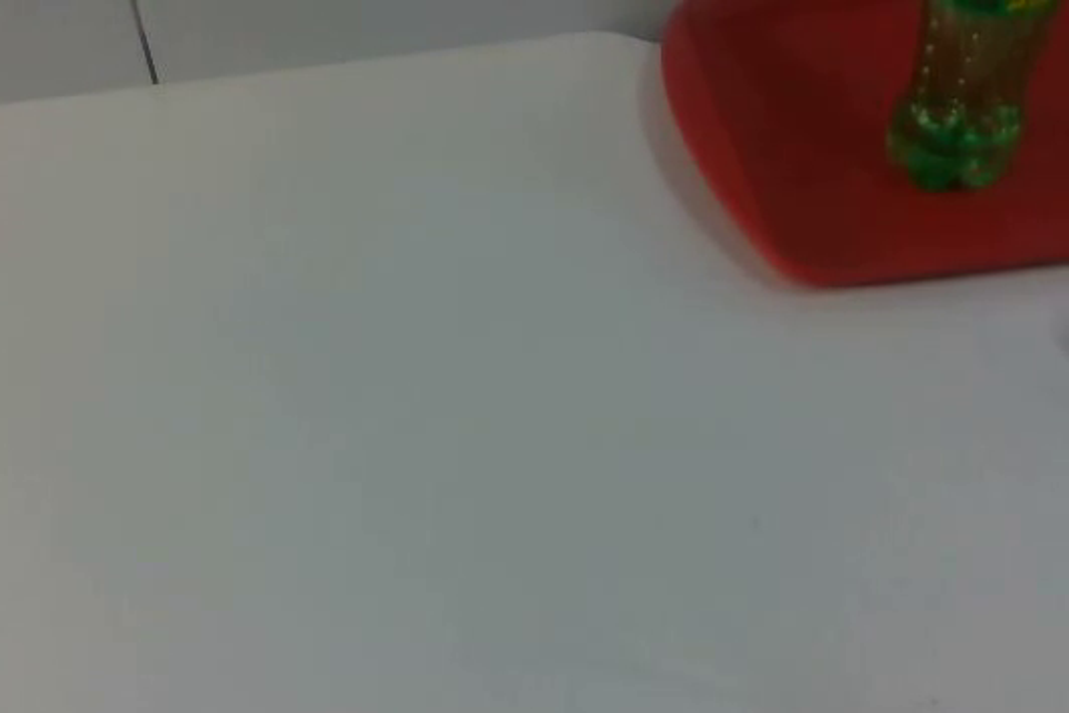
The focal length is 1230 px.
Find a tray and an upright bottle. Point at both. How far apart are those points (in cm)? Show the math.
Tray: at (828, 181), depth ≈ 63.1 cm
Upright bottle: at (963, 91), depth ≈ 57.6 cm
Gap across the image ≈ 5.2 cm
Depth gap = 63.1 - 57.6 = 5.5 cm
Straight-line distance = √(gap across the image² + depth gap²) = √(5.2² + 5.5²) = 7.6 cm
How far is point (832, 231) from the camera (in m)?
0.604
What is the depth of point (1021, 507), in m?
0.496
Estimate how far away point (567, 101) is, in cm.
70.1
